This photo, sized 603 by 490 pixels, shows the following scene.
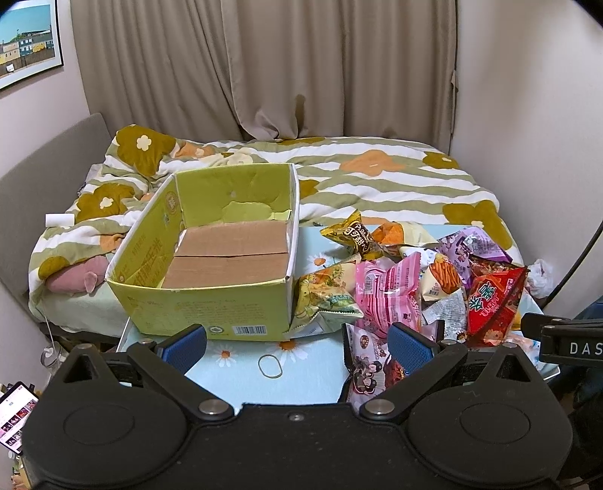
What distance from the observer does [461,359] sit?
0.266 ft

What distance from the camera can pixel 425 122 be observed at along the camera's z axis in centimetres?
135.6

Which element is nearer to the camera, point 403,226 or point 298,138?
point 403,226

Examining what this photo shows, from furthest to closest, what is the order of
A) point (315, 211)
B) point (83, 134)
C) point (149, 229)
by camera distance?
1. point (83, 134)
2. point (315, 211)
3. point (149, 229)

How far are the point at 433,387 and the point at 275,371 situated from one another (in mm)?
302

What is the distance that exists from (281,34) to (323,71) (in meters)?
0.292

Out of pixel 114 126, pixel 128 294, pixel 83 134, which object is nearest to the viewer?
pixel 128 294

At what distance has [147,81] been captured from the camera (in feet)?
3.797

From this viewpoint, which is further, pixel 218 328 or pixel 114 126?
pixel 114 126

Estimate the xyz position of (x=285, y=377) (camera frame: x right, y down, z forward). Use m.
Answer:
(-0.016, 0.146, 0.337)

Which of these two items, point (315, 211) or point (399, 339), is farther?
point (315, 211)

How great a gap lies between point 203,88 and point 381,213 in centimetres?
114.4

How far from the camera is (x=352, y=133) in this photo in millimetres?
1475

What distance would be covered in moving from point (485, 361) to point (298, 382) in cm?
28.5

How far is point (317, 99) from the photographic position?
4.206 ft

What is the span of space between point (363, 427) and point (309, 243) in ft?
1.548

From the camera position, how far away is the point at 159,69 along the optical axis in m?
1.121

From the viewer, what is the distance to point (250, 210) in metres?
0.551

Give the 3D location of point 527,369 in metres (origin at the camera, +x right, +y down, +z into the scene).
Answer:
(0.077, 0.036, 0.065)

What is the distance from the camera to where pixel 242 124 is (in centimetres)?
124.5

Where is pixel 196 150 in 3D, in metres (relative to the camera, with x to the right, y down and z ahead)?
(-0.484, -0.538, 1.217)

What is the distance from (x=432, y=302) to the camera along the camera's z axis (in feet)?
1.092

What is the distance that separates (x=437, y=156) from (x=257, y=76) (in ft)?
3.179
